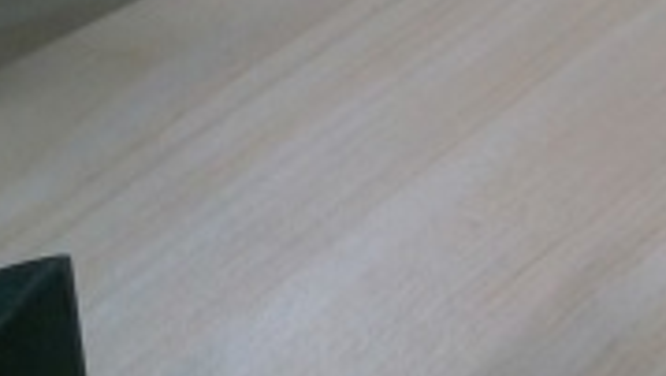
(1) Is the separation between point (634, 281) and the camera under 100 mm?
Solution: No.
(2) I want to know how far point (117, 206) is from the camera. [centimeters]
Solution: Approximately 15.5 cm.
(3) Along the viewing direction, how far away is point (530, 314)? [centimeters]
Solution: Approximately 14.8 cm.
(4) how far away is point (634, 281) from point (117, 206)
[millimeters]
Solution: Approximately 100 mm.
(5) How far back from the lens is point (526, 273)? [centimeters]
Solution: Approximately 15.3 cm.
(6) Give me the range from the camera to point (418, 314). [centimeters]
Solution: Approximately 14.6 cm.
